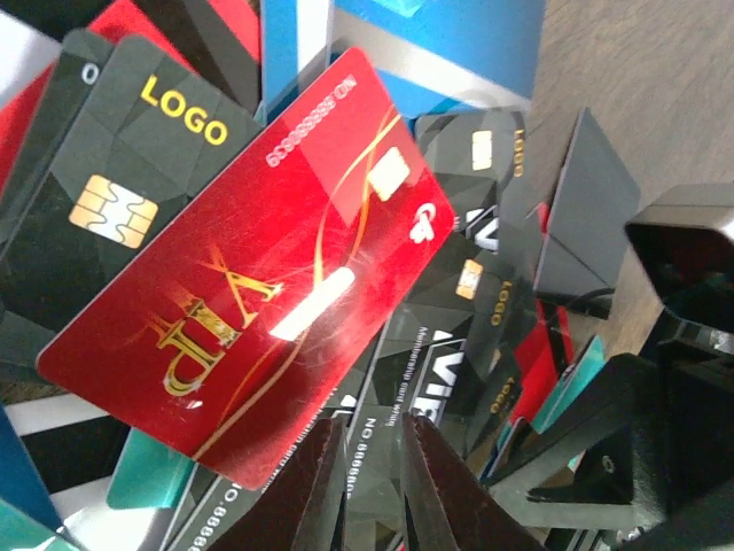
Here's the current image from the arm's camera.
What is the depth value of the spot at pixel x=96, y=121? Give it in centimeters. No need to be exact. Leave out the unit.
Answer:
7
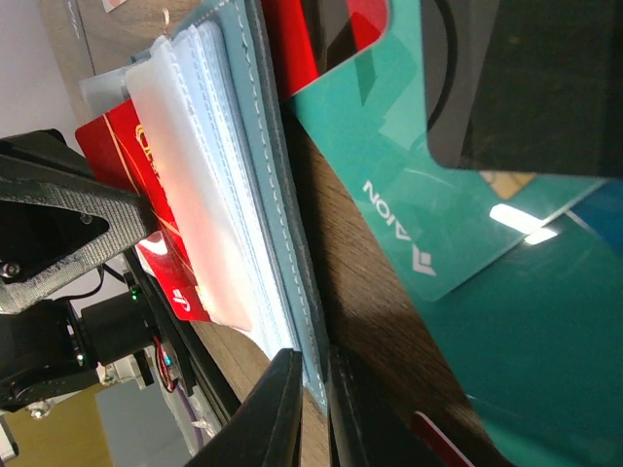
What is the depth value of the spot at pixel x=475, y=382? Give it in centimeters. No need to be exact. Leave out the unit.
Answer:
6
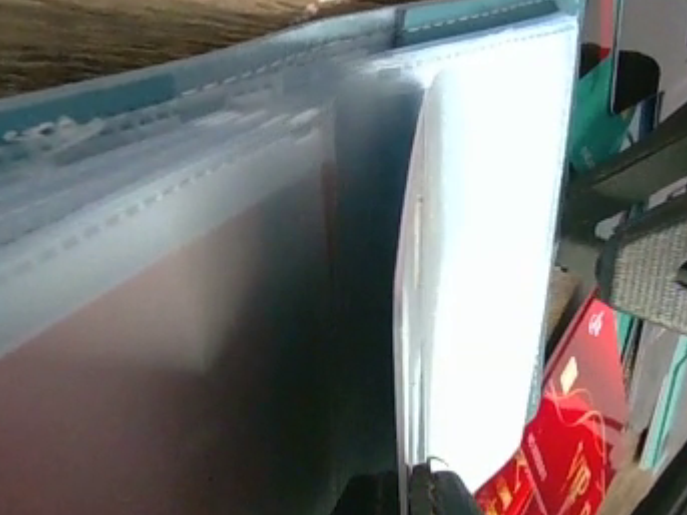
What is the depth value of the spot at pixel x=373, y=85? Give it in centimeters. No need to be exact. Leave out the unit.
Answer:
10
